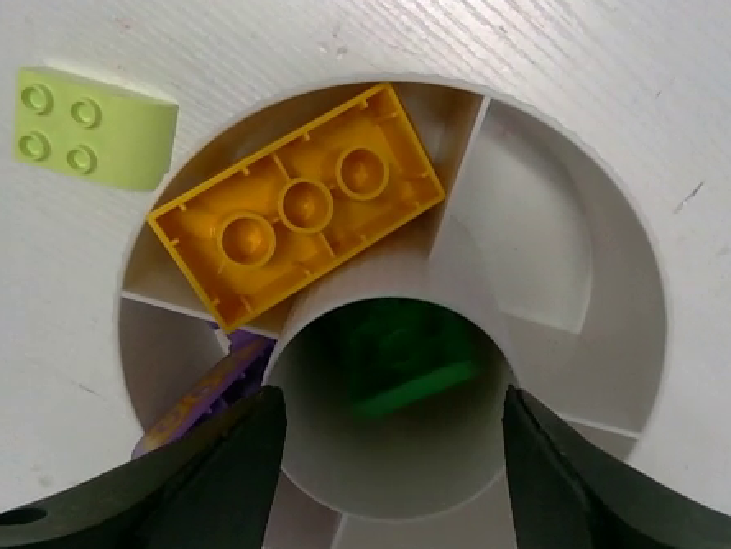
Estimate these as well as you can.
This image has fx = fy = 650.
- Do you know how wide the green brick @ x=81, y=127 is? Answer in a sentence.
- The width of the green brick @ x=81, y=127 is 3.3 centimeters.
